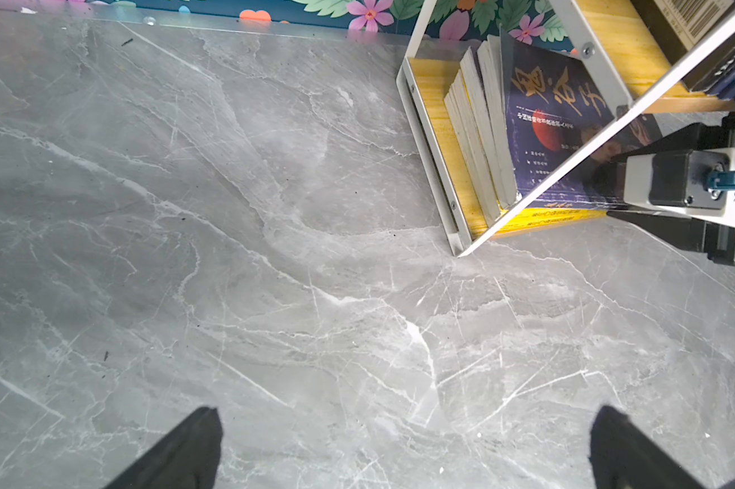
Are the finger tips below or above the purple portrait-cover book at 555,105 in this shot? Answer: The finger tips appear below the purple portrait-cover book at 555,105 in the shot.
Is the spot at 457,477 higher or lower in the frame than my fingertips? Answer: The spot at 457,477 is lower in the frame.
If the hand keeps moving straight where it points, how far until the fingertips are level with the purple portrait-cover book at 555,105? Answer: I'd say 10.9 in.
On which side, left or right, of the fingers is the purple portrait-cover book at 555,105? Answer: Right, no doubt.
